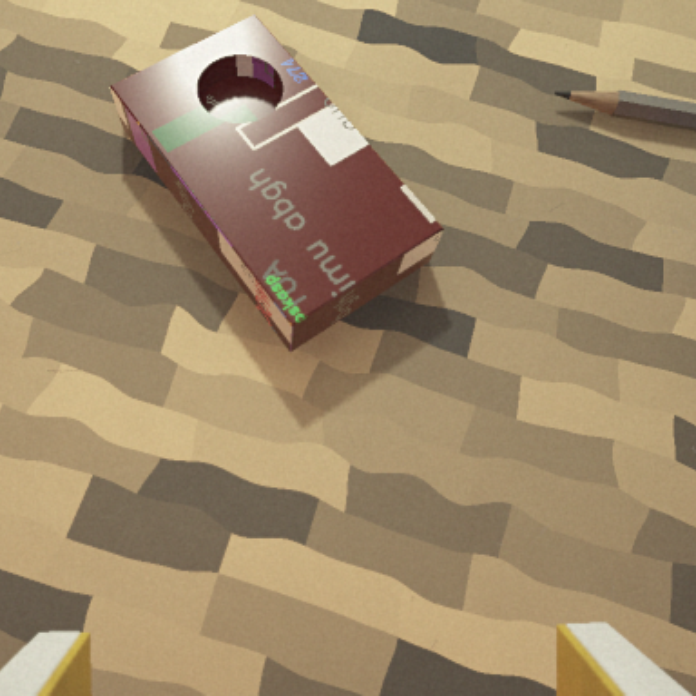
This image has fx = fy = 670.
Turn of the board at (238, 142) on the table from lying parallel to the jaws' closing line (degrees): 55
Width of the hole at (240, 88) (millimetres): 24
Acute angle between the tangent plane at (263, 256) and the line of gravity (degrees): 90
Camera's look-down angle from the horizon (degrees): 68
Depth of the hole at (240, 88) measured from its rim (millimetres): 8
